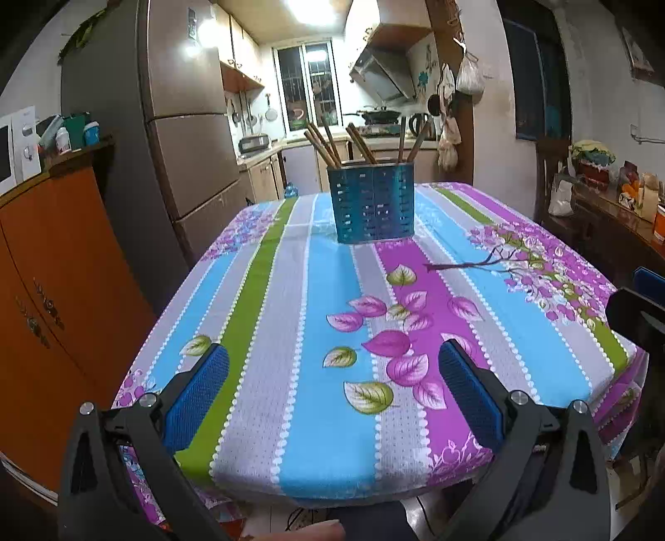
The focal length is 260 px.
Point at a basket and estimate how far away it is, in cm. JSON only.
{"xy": [373, 198], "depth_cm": 41.2}
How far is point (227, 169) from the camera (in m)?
1.011
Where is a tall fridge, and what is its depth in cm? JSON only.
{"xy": [162, 143], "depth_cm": 56.8}
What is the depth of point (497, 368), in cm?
20.1
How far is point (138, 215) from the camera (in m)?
0.680
